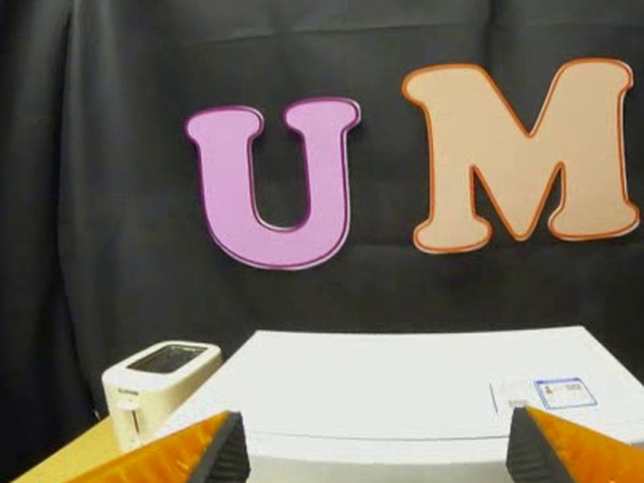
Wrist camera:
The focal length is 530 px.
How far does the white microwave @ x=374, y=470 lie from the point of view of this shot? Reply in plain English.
The white microwave @ x=374, y=470 appears at a camera distance of 322 mm.

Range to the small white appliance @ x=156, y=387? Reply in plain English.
The z-distance from the camera to the small white appliance @ x=156, y=387 is 619 mm.

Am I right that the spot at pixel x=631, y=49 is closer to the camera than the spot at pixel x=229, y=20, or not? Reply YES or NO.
YES

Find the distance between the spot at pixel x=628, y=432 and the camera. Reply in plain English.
The spot at pixel x=628, y=432 sits 295 mm from the camera.

